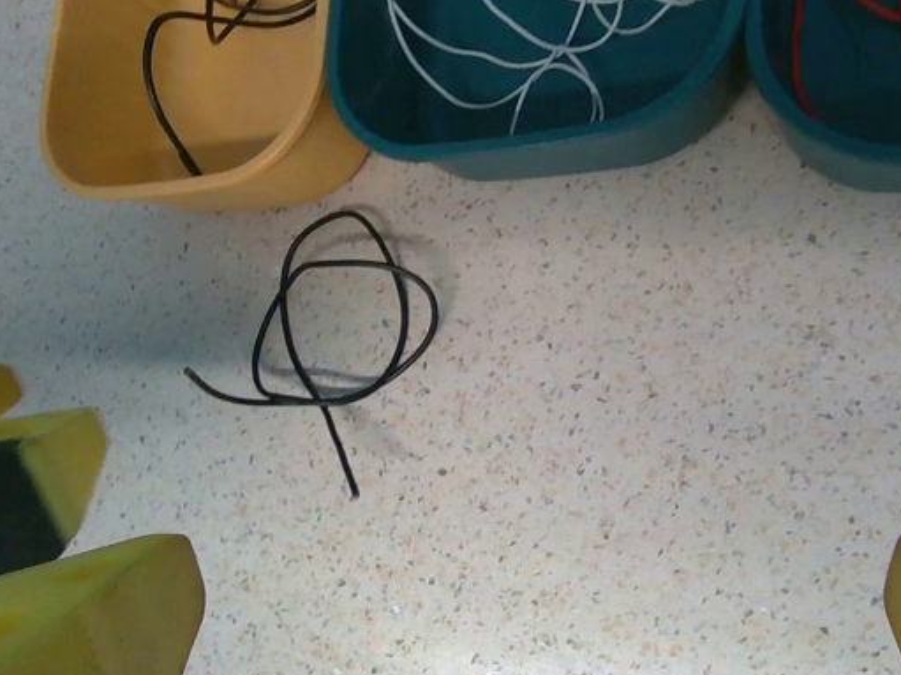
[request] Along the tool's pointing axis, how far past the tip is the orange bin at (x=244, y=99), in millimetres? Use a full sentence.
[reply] For the fingertips to be even with the orange bin at (x=244, y=99), the arm must advance 318 millimetres.
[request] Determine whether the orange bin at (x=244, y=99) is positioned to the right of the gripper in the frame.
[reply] No.
